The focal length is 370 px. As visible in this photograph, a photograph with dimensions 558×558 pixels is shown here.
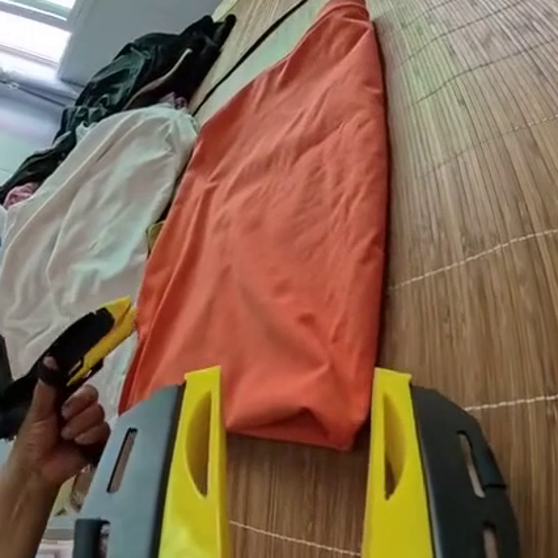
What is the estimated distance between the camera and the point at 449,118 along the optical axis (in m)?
0.216

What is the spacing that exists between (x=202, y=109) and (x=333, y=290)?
0.641 m

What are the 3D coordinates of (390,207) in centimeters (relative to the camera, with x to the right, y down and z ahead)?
(6.8, -4.6, 22.5)

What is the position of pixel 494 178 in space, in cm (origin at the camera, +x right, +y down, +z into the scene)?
(10.9, -5.8, 17.4)

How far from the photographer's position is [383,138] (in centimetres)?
24.6

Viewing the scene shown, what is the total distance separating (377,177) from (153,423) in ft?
0.641

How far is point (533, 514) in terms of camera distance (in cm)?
9.5

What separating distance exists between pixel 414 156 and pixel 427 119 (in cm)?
3.2

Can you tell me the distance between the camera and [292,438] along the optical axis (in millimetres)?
195

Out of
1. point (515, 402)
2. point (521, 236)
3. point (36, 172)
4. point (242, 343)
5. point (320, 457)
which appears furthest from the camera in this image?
point (36, 172)

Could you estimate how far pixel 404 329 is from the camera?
18.1cm

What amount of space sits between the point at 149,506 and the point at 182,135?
0.672 m

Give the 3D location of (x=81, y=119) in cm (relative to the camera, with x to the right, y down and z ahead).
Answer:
(-47.4, -41.9, 82.7)

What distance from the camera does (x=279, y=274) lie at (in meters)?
0.263

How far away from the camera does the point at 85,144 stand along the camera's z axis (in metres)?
0.663

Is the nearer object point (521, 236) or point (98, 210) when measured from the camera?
point (521, 236)

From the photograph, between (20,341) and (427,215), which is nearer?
(427,215)

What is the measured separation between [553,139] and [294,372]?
0.193 meters

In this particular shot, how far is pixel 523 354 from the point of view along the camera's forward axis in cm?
12.9

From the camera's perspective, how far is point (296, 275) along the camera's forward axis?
24.9 cm

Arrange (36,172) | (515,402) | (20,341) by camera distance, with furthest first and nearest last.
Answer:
(36,172), (20,341), (515,402)

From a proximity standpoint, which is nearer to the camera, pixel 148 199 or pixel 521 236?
pixel 521 236

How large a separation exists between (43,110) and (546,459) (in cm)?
317.1
